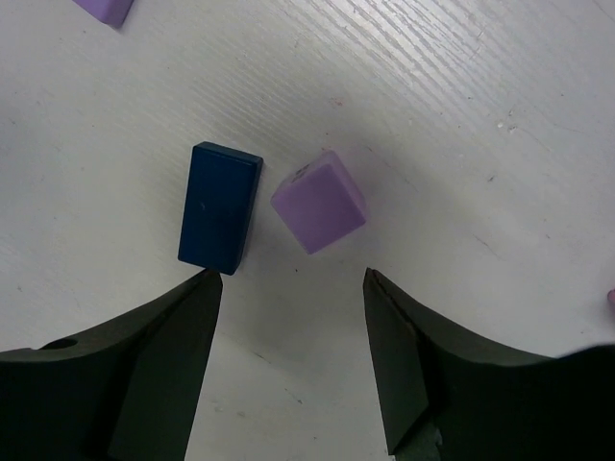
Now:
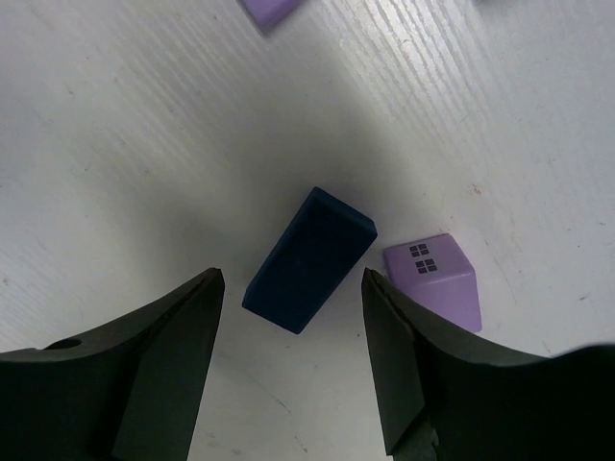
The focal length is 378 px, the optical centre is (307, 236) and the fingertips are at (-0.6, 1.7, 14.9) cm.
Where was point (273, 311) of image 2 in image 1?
[204, 258]
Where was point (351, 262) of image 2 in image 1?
[251, 197]
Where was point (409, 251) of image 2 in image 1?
[295, 174]
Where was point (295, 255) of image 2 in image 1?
[201, 202]
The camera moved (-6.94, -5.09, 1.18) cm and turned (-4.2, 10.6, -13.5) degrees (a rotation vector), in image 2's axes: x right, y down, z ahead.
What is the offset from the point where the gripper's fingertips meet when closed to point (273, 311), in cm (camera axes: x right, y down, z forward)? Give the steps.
In image 1: (204, 258)
Lens distortion: small
With the camera's turn undone = (204, 258) rotated by (4.2, -10.6, 13.5) degrees = (125, 196)
Disparity in x = 125 − 273 = -148 px
Pixels from centre = 125 − 307 = -182 px
Depth = (focal length × move right − pixels from centre × move ahead) / disparity = (378 × (-6.94) − (-182) × 1.18) / (-148) = (-2623.32 − (-214.76)) / (-148) = -2408.56 / (-148) = 16.3 cm
Right of the camera = (x − centre x) × depth / focal length = (273 − 307) × 16.3 / 378 = -1.5 cm
Down from the camera = (y − centre y) × depth / focal length = (311 − 236) × 16.3 / 378 = 3.2 cm
From the fingertips = (right, down, depth) − fingertips = (-1.5, 3.2, 16.3) − (-0.6, 1.7, 14.9) = (-0.9, 1.5, 1.4) cm
If I closed now, would that point be between the fingertips? no
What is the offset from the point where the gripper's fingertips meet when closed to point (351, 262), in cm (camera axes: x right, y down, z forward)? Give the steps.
In image 1: (251, 197)
Lens distortion: small
With the camera's turn undone = (251, 197) rotated by (4.2, -10.6, 13.5) degrees = (191, 145)
Disparity in x = 191 − 351 = -160 px
Pixels from centre = 191 − 307 = -116 px
Depth = (focal length × move right − pixels from centre × move ahead) / disparity = (378 × (-6.94) − (-116) × 1.18) / (-160) = (-2623.32 − (-136.88)) / (-160) = -2486.44 / (-160) = 15.5 cm
Right of the camera = (x − centre x) × depth / focal length = (351 − 307) × 15.5 / 378 = 1.8 cm
Down from the camera = (y − centre y) × depth / focal length = (262 − 236) × 15.5 / 378 = 1.1 cm
From the fingertips = (right, down, depth) − fingertips = (1.8, 1.1, 15.5) − (-0.6, 1.7, 14.9) = (2.4, -0.6, 0.6) cm
If I closed now, would that point be between the fingertips? maybe
